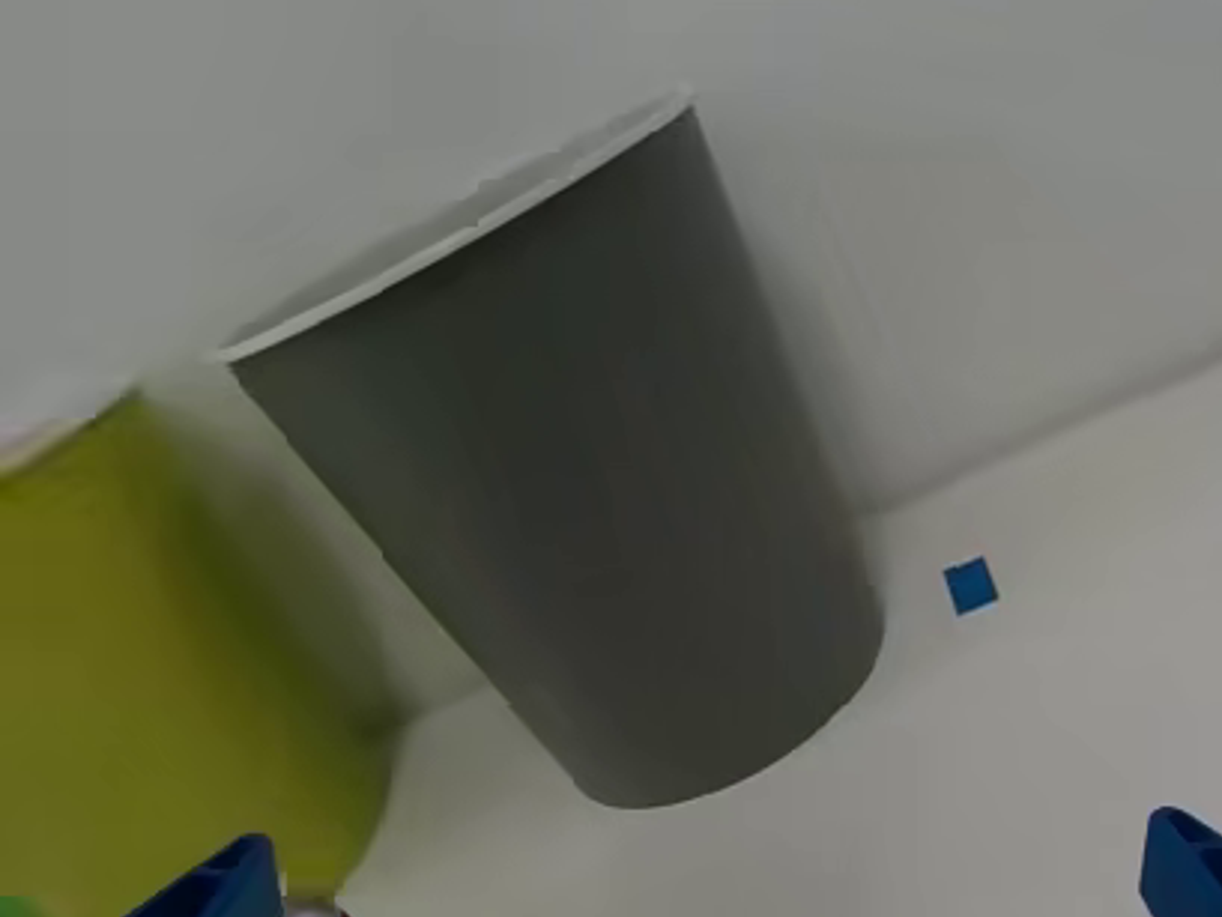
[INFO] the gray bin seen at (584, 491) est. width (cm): 16.6
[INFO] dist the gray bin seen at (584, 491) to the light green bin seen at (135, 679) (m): 0.209
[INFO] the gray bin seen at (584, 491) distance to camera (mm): 399
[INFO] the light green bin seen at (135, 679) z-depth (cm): 46.2
